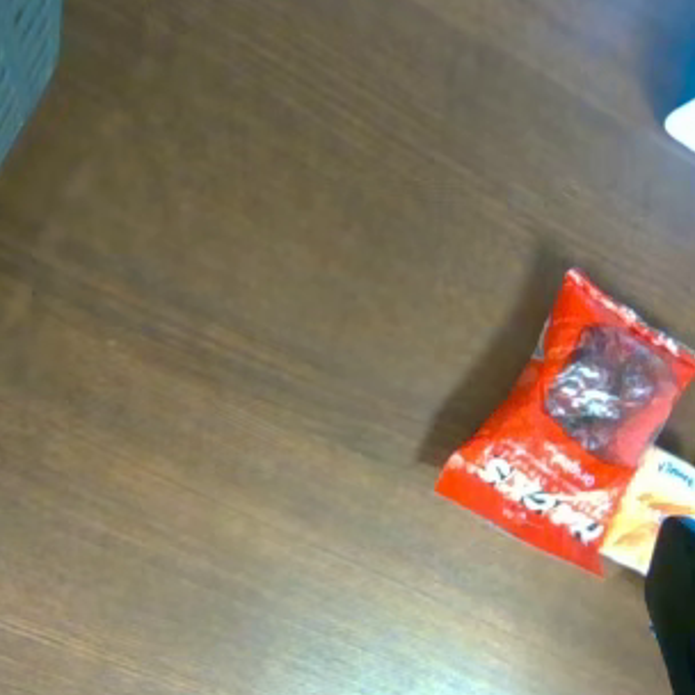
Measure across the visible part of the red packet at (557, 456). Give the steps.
Real size ≈ 15.8 cm
Edges: (515, 533), (636, 315)
Size in the image = √((636 − 515)² + (533 − 315)²) = 249 px
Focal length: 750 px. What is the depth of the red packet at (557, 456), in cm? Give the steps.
Depth = focal length × real size / size in the image = 750 × 15.8 / 249 = 47.6 cm
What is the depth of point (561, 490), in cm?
44.8
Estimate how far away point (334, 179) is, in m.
0.462
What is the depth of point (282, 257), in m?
0.453
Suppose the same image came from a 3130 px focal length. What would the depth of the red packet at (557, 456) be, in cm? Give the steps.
Depth = focal length × real size / size in the image = 3130 × 15.8 / 249 = 198.6 cm
